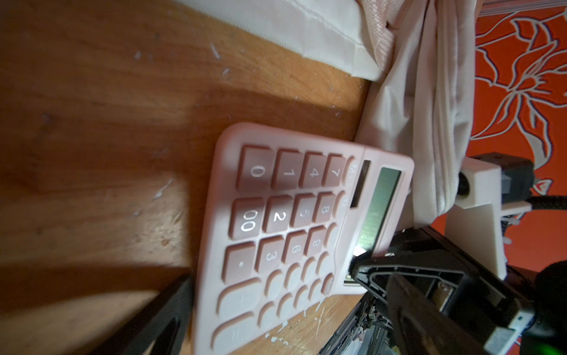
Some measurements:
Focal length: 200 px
Q1. Up or down in the image to point at the pink calculator? Tell me briefly.
A1. Camera frame says up.

Q2. Forward gap along the gripper's axis between gripper tips and the pink calculator? Round it. Tell me briefly.
A2. 0.03 m forward.

Q3. Which side would I find the pink calculator on relative to my fingers, left or right? Tell me briefly.
A3. Right, as far as I can tell.

